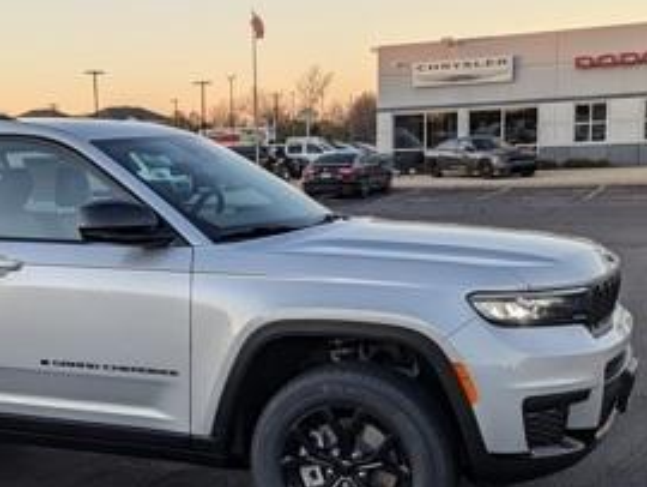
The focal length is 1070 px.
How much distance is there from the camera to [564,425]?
14.0 ft

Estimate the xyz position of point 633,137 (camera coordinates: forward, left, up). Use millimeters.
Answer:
(51077, -13535, 4549)

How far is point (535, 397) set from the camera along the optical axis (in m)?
4.16

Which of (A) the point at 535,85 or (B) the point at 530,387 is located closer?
(B) the point at 530,387

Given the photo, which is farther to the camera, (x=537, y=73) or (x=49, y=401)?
(x=537, y=73)

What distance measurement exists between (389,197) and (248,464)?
93.2 ft

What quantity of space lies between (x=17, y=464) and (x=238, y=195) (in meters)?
2.03

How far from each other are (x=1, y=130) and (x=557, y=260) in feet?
8.28

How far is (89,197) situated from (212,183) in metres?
0.64

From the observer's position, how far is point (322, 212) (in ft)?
17.9

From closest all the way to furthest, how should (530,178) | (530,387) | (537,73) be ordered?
1. (530,387)
2. (530,178)
3. (537,73)

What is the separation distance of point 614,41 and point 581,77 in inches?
78.1

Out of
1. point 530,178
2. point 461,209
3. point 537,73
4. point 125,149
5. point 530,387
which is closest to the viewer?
point 530,387

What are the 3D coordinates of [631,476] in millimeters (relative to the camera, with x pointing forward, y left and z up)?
(5589, -1521, -1171)

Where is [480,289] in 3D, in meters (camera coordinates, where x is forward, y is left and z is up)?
(4.18, -0.58, -0.18)

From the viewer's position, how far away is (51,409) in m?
4.69

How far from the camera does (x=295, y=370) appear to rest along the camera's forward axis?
4.58 metres

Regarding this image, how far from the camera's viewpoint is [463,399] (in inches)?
164

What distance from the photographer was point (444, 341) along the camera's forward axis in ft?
13.6

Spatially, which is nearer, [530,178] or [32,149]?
[32,149]

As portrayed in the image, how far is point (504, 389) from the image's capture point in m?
4.13

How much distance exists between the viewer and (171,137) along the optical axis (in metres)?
5.38

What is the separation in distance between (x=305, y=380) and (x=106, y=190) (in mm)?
1219
